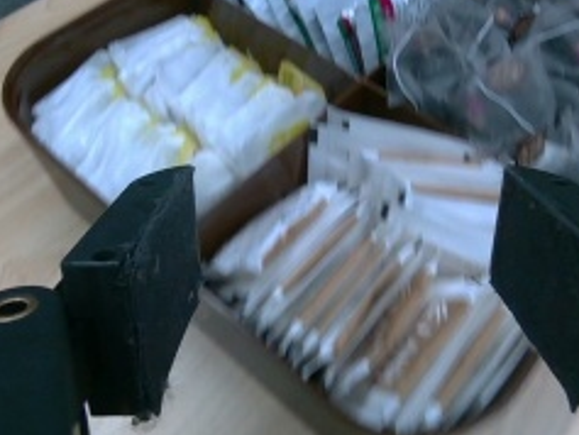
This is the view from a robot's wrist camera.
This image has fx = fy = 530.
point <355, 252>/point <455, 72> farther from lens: Point <455, 72>
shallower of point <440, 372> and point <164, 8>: Point <440, 372>
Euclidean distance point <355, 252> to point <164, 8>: 189 millimetres
